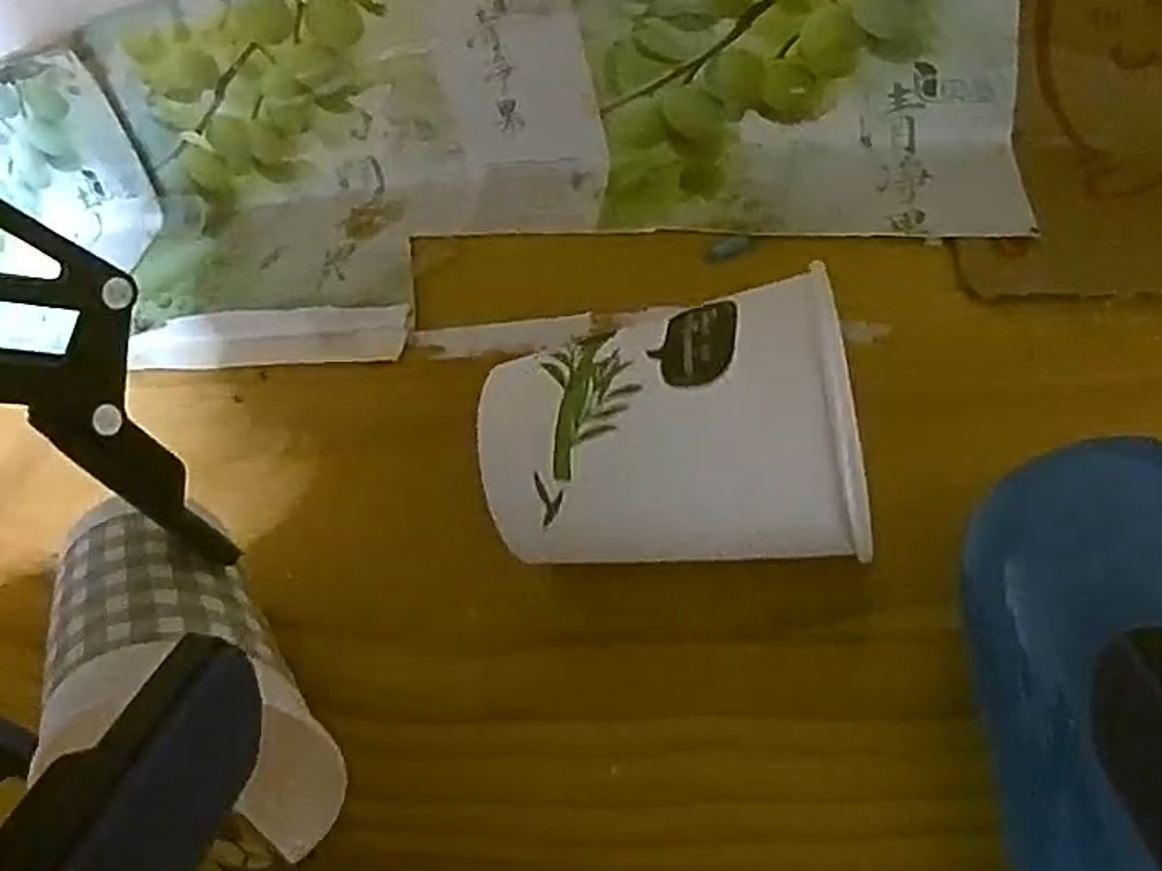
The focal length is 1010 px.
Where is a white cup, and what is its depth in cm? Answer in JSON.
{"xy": [705, 432], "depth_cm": 20.8}
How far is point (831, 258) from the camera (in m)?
0.332
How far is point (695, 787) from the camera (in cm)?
21.2
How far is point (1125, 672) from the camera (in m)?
0.101
